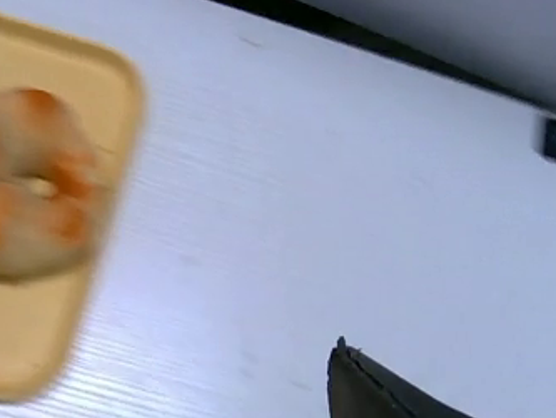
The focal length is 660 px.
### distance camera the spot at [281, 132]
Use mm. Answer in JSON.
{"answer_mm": 429}

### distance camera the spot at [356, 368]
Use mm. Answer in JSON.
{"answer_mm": 131}

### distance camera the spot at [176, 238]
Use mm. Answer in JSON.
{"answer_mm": 383}

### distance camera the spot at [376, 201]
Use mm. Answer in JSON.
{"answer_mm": 430}

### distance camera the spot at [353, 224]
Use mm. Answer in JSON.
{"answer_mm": 420}

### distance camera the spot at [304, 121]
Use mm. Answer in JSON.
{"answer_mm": 437}

